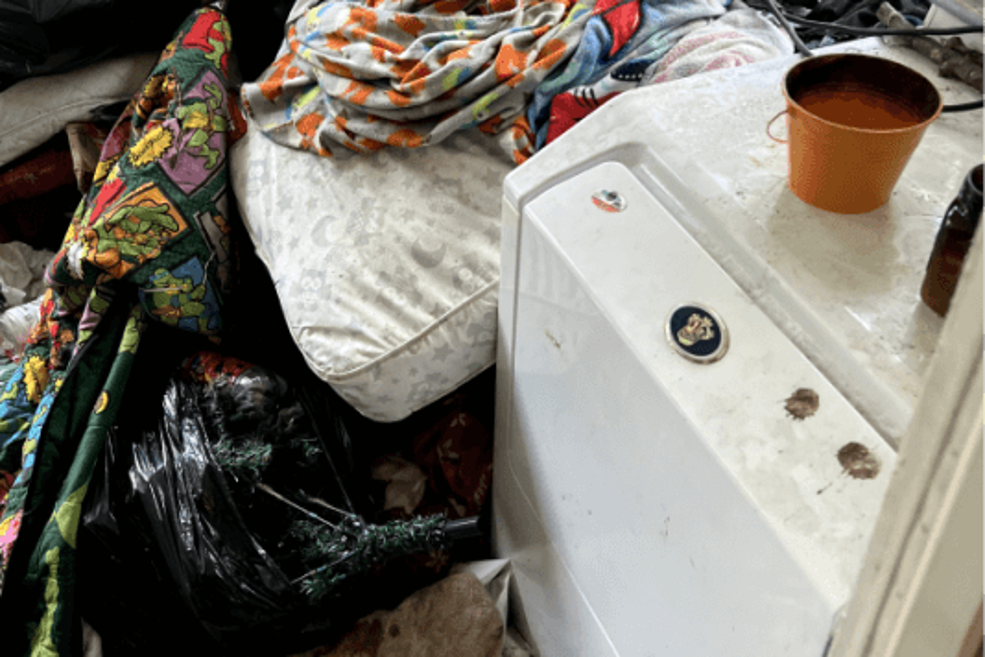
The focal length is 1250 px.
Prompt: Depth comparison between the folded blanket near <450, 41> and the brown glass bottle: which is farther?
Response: The folded blanket.

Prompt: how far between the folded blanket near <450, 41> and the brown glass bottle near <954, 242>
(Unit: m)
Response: 0.72 m.

